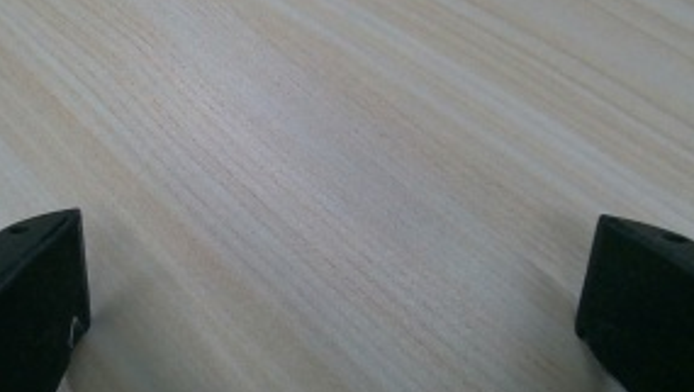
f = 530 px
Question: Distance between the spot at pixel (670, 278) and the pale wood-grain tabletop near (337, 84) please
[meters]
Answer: They're about 0.076 m apart.

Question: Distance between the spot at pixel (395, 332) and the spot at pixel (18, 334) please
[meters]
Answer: They're about 0.064 m apart.

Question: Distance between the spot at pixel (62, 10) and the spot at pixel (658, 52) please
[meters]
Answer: They're about 0.149 m apart.

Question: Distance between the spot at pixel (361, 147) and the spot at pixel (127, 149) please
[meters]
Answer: They're about 0.051 m apart.

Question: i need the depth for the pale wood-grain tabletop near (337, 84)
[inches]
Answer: About 4.9 in.

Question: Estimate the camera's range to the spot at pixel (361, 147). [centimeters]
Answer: Roughly 11.7 cm from the viewpoint.

